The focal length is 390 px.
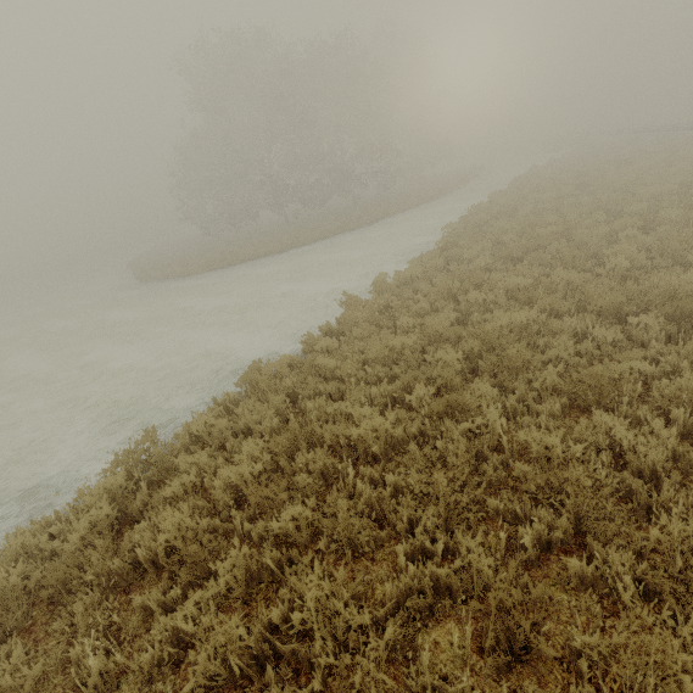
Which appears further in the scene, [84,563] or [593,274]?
[593,274]

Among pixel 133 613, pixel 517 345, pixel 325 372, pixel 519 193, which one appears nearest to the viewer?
pixel 133 613

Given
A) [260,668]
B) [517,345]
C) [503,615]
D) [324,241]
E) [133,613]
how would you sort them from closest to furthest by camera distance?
[503,615], [260,668], [133,613], [517,345], [324,241]

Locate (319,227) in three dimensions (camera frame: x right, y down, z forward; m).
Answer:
(-2.03, -8.85, 28.54)

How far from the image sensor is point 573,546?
3.69 m

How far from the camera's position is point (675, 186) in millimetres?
13853

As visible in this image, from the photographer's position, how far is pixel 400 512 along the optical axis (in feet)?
13.4

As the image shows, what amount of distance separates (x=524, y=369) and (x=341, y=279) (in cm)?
1115

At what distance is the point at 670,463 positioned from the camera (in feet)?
12.9

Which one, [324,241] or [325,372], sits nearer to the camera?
[325,372]

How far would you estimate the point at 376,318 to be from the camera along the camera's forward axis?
888 centimetres

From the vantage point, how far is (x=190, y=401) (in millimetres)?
8645

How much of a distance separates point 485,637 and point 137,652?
123 inches

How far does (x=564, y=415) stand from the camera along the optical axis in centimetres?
530

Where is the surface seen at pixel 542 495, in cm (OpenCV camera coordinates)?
(179, 135, 367)

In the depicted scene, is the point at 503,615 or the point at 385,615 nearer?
the point at 503,615

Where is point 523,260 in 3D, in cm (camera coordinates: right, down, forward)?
(506, -251, 1141)
